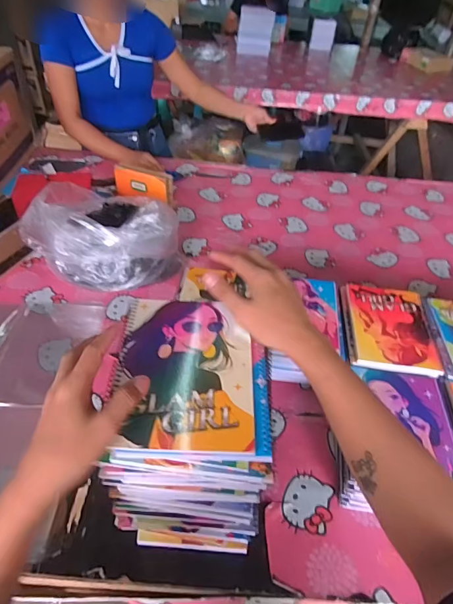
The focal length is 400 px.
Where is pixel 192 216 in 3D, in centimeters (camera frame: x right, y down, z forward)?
(-9.8, -24.7, 115.8)

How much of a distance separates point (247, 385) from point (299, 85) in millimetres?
2248

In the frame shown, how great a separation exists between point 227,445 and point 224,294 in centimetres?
15.0

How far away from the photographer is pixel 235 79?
2.267 metres

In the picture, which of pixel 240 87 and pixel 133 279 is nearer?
pixel 133 279

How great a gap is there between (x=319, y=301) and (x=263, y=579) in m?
0.475

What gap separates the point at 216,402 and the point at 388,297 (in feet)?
1.744

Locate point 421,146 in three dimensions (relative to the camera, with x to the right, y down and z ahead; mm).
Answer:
(1236, -986, 2532)

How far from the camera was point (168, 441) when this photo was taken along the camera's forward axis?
0.376 meters

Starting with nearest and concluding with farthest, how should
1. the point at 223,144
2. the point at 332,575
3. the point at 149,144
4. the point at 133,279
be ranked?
the point at 332,575 → the point at 133,279 → the point at 149,144 → the point at 223,144

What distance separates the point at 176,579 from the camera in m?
0.536

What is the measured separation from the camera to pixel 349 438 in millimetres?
375

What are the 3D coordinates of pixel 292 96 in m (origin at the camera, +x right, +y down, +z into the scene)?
(0.357, -1.121, 2.179)

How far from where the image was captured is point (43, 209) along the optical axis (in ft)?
2.669

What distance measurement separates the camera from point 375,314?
768 millimetres

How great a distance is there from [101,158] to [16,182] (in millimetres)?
299

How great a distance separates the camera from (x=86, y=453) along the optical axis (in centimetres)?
32.6

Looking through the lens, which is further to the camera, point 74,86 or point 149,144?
point 149,144

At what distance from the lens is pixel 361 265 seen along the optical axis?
104.6 cm

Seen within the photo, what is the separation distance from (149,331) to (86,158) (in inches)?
44.26

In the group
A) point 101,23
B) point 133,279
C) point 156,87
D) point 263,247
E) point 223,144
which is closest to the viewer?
point 133,279

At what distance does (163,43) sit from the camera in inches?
54.35

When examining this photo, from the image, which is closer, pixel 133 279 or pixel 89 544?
pixel 89 544
